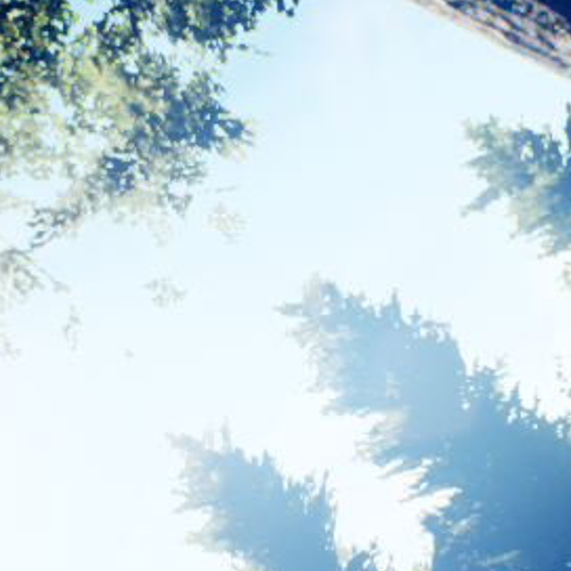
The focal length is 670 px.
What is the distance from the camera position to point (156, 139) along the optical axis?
345 inches

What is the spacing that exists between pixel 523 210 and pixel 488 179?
5.21 ft

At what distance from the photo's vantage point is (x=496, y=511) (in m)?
12.9

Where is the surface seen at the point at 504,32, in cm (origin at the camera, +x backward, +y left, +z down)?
(-287, -87, -96)

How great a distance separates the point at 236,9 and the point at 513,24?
7587mm

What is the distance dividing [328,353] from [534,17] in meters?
13.6

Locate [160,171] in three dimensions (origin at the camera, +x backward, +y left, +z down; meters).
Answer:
(-12.71, 2.26, -1.93)

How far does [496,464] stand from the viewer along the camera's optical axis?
43.4ft

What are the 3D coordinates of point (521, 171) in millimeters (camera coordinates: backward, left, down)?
(-17127, -5771, -2598)

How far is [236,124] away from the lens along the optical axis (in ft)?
34.5

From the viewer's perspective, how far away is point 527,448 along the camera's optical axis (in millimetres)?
12804

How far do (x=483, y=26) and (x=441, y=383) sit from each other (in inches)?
527

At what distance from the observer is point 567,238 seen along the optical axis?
1718 cm

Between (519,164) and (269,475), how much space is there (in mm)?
10201

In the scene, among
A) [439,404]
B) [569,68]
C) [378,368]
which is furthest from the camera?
[378,368]

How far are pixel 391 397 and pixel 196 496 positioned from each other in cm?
600

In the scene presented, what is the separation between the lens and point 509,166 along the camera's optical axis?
1799 cm

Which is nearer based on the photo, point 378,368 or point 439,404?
point 439,404

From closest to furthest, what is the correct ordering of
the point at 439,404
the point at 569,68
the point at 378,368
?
the point at 569,68 → the point at 439,404 → the point at 378,368

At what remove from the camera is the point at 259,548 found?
16.0 metres

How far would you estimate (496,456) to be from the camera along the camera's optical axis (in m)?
13.0
